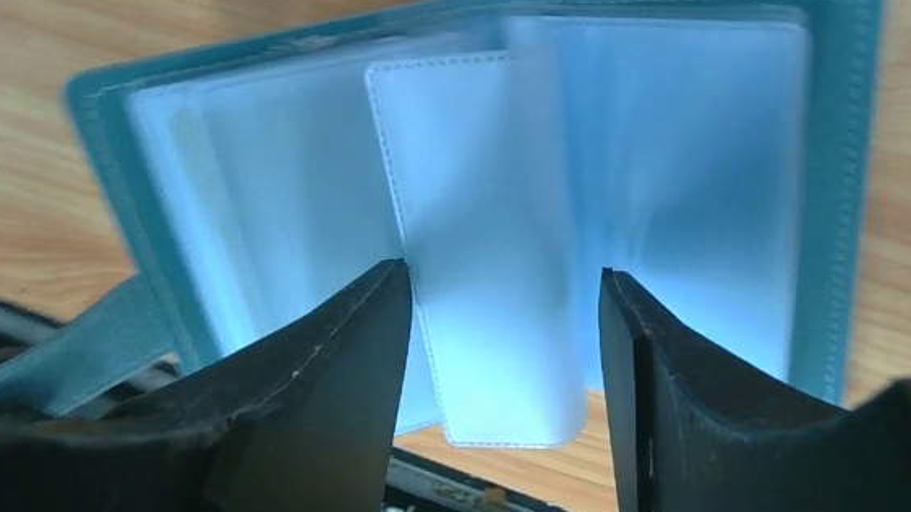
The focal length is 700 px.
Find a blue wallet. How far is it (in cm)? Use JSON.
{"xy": [529, 135], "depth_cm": 13.2}
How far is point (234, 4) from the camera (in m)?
0.170
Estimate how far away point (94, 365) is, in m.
0.136
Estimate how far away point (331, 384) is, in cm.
9.0
